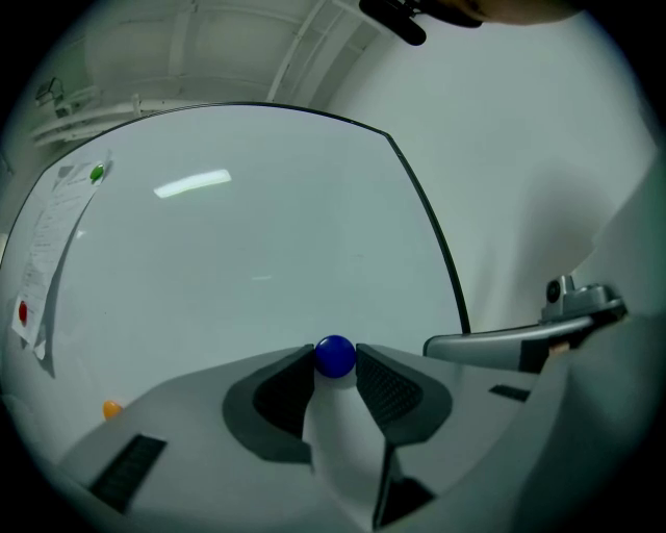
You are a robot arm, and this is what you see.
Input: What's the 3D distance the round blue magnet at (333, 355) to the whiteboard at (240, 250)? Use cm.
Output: 10.6cm
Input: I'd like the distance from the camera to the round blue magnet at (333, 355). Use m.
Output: 0.105m
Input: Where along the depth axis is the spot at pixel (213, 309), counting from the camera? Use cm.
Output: 9.1cm
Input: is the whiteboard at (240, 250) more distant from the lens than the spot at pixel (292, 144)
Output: no
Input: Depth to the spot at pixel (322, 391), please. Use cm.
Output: 9.2cm
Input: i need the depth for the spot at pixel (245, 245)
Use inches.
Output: 4.5in
